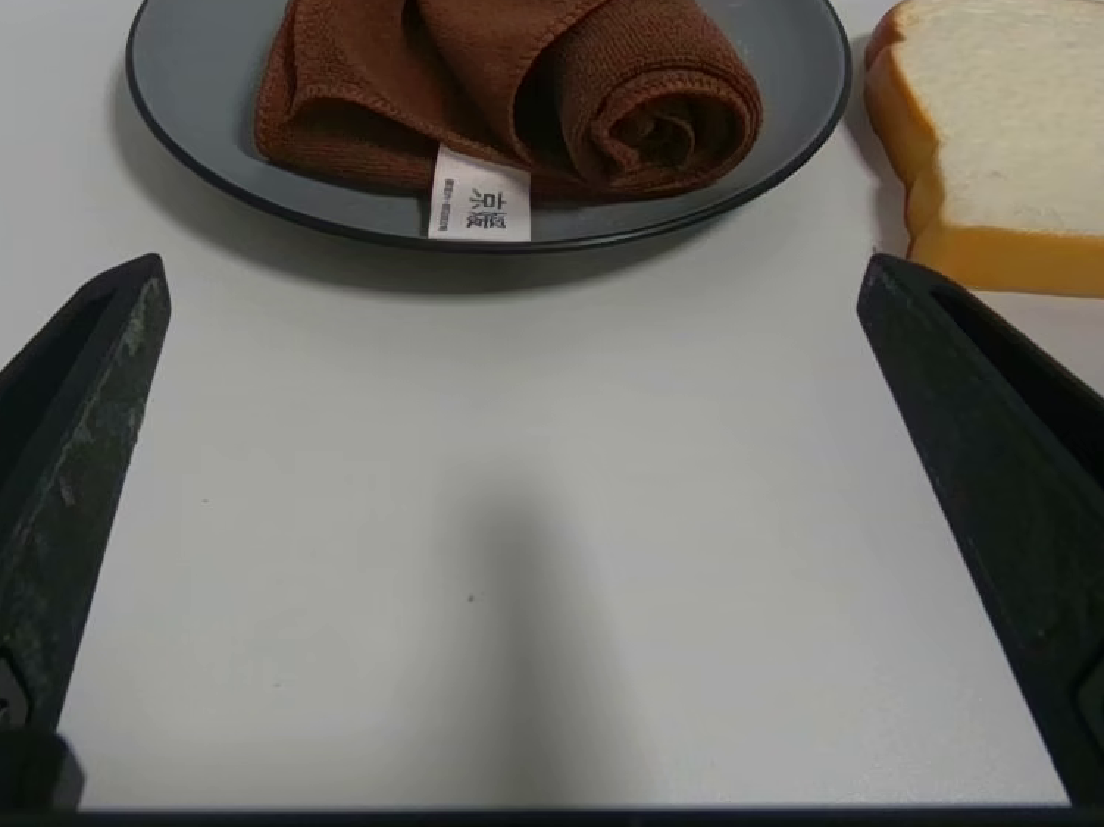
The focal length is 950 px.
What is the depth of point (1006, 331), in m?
0.100
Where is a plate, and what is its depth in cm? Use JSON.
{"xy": [203, 49], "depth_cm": 30.7}
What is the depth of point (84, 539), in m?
0.091
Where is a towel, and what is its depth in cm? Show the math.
Location: (512, 18)
Opposite edges: (287, 1), (715, 21)
Span in pixels = sqrt((715 - 287)^2 + (21 - 1)^2) = 428 px
Real span: about 12.3 cm
Depth = focal length * real span / span in pixels = 950 * 12.3 / 428 = 27.3 cm
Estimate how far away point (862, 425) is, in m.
0.222
